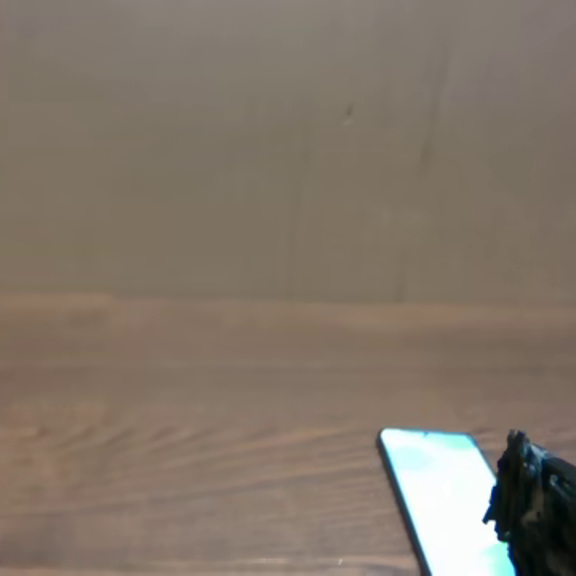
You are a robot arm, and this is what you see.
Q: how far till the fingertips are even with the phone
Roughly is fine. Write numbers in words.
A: Twenty-one centimetres.
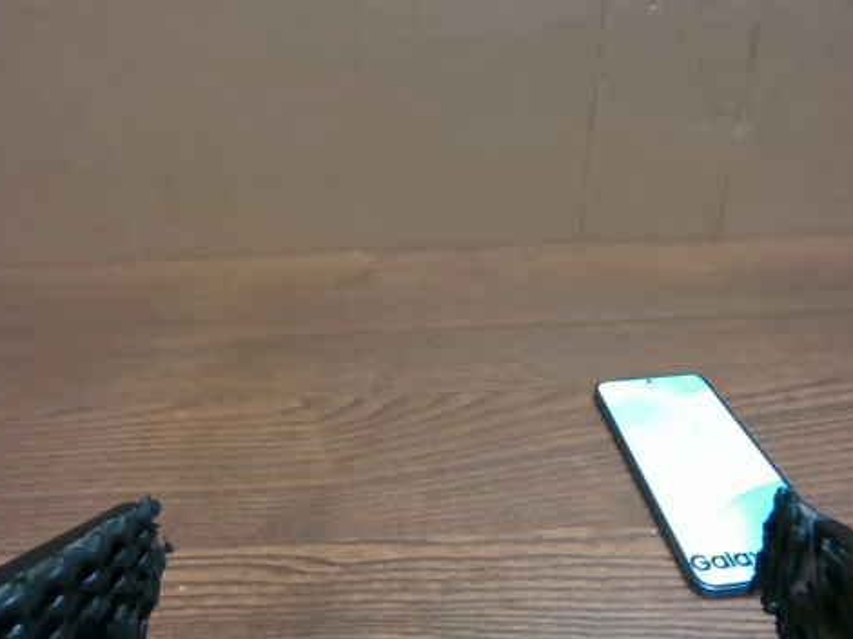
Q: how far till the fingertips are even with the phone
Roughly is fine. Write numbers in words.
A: Eighteen centimetres.
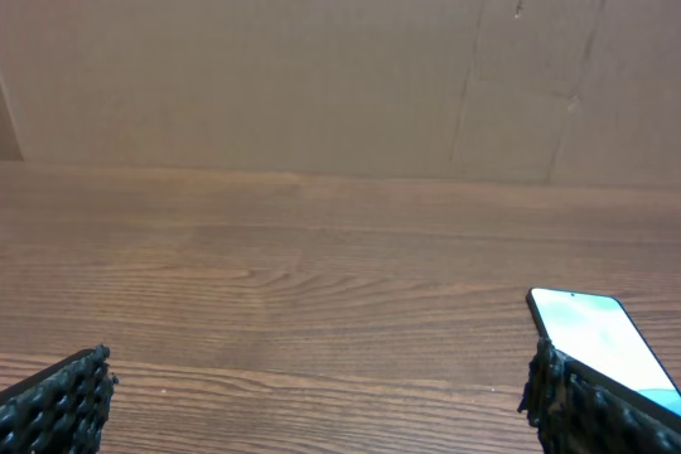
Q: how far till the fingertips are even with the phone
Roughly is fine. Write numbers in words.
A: Twenty centimetres.
